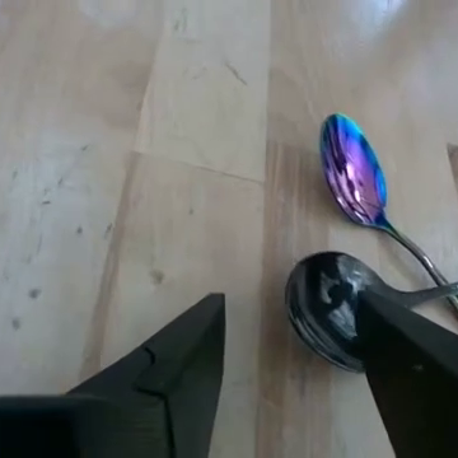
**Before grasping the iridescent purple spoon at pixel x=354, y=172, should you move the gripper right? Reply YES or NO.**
YES

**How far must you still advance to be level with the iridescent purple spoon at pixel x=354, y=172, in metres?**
0.050 m more.

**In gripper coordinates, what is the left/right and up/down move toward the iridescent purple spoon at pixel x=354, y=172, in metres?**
The alignment correction needed for the iridescent purple spoon at pixel x=354, y=172 in the end effector's frame is 0.028 m to the right and 0.025 m up.

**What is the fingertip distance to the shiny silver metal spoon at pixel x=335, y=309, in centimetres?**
The shiny silver metal spoon at pixel x=335, y=309 is 1.4 cm away.

